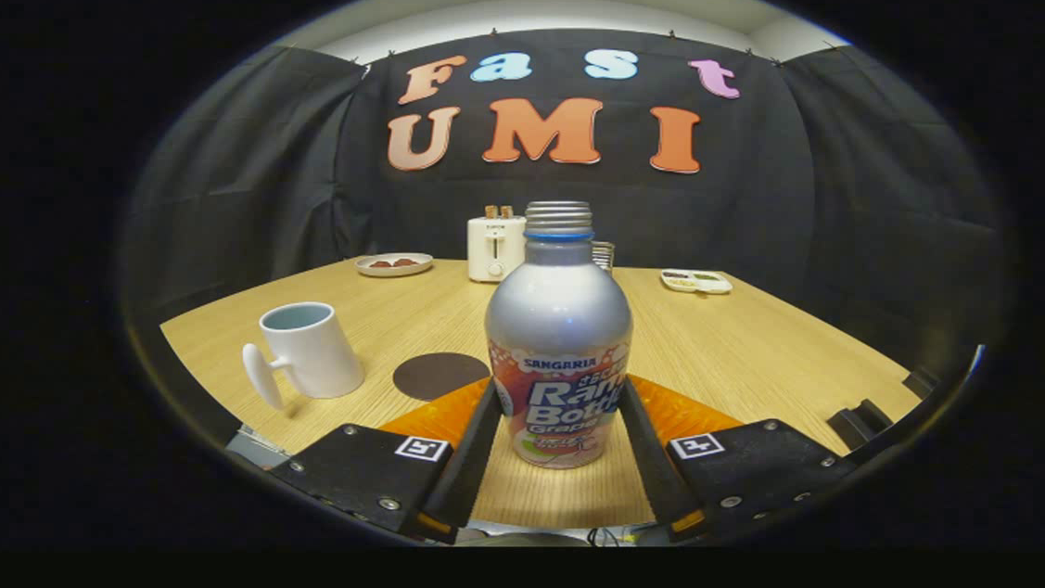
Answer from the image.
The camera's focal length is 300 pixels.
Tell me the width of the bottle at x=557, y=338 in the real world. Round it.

Roughly 6 centimeters.

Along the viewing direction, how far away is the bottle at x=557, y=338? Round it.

The bottle at x=557, y=338 sits about 11 centimeters away.

